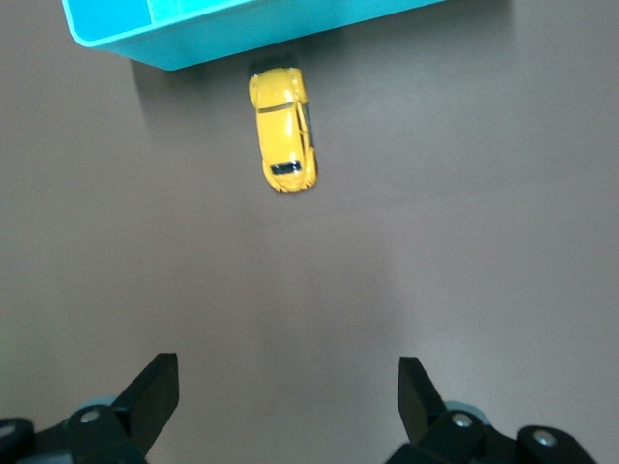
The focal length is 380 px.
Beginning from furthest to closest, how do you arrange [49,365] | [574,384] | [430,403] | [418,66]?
[49,365], [574,384], [418,66], [430,403]

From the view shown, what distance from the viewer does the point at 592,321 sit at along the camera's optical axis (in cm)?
34.3

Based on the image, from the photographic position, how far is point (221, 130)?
0.36 meters

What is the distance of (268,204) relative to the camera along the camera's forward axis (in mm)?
364

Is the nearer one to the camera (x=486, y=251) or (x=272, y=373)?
(x=486, y=251)

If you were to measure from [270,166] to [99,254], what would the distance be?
0.702 feet

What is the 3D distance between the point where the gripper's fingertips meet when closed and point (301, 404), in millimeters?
254

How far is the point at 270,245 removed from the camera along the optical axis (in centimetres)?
37.0

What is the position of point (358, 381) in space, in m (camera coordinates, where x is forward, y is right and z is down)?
(0.380, 0.047, 0.148)

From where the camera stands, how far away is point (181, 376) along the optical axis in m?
0.40

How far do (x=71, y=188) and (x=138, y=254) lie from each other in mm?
99

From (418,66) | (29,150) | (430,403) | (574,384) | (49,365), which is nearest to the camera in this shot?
(430,403)

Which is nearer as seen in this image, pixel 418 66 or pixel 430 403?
pixel 430 403

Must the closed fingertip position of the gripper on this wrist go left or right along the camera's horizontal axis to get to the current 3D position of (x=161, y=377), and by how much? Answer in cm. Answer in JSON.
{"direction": "left", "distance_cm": 4.4}

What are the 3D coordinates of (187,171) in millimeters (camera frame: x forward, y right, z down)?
(369, -123, -64)

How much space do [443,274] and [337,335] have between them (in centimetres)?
12.0

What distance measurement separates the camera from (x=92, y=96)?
36.9 cm

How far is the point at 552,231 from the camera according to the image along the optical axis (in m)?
0.34

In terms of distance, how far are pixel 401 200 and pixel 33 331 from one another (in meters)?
0.43

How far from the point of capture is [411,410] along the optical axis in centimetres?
13.0

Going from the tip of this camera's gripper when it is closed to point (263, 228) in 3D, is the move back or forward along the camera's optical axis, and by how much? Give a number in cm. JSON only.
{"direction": "forward", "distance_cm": 20.4}

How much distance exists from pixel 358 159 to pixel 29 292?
0.39 metres

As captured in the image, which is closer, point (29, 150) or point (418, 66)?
point (418, 66)

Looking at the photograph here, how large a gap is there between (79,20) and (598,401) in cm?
53.3

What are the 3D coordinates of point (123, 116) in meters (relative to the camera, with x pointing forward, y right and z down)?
(0.368, -0.187, -0.119)

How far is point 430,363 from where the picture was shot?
1.207 feet

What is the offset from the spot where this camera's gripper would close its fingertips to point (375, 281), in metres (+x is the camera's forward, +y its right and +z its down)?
(0.198, 0.071, -0.018)
